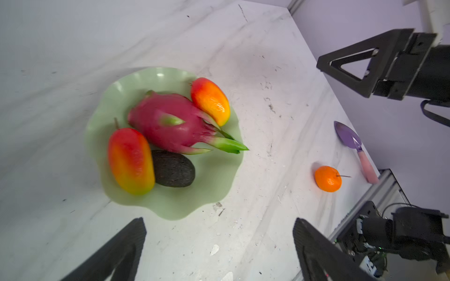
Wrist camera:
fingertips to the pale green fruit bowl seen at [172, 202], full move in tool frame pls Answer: 68 mm to the left, 92 mm down and 105 mm forward
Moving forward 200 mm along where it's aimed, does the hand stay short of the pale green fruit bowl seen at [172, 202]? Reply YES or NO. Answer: NO
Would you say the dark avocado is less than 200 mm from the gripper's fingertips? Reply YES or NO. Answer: YES
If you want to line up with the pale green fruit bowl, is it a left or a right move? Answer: left
